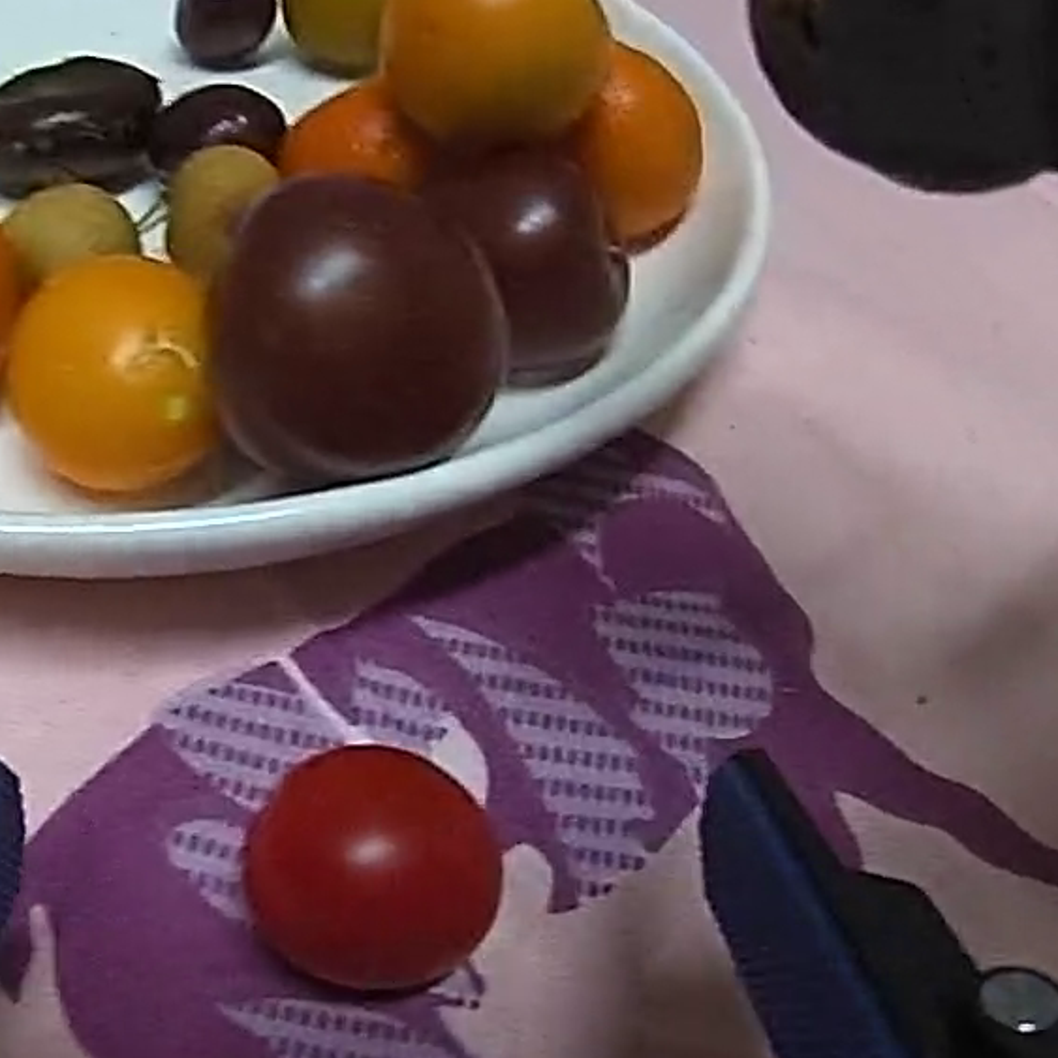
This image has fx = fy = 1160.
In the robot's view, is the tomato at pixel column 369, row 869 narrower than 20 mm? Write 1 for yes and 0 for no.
0
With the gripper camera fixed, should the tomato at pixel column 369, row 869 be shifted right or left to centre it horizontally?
right
